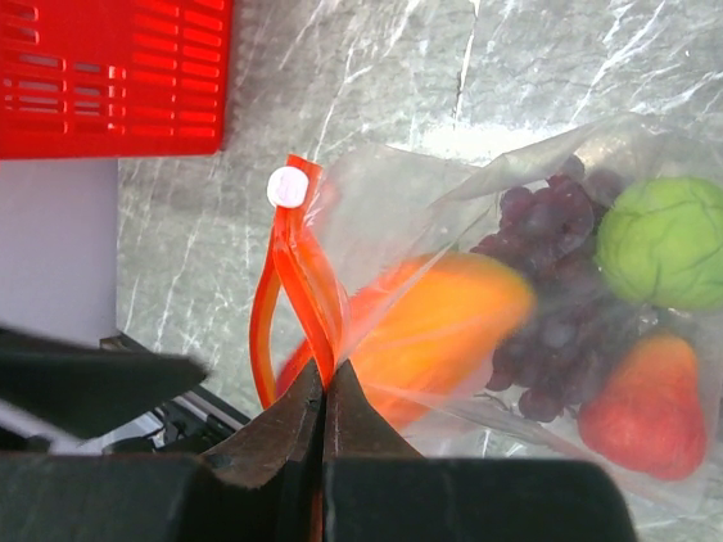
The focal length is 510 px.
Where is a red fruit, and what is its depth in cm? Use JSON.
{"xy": [644, 424], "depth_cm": 27.5}
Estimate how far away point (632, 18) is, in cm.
28.4
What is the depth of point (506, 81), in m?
0.334
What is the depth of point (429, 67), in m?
0.368
